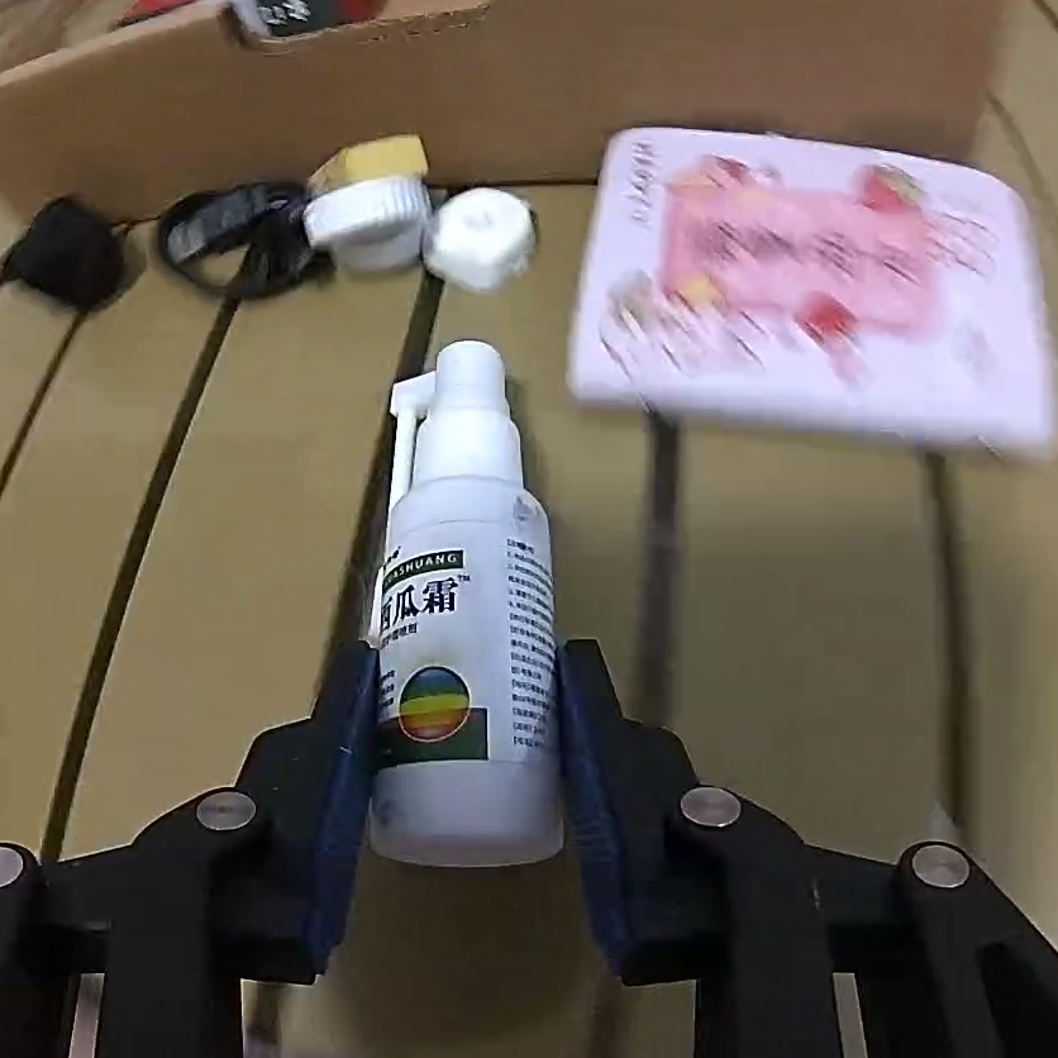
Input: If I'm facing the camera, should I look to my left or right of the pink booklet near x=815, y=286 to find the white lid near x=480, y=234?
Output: Right
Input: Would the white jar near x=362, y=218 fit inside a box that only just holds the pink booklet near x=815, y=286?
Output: Yes
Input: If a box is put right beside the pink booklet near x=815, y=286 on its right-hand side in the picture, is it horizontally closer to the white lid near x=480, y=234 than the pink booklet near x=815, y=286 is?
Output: No
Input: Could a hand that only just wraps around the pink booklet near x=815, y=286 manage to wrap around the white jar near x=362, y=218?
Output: Yes
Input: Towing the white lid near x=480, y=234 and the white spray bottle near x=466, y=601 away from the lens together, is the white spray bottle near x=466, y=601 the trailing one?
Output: Yes
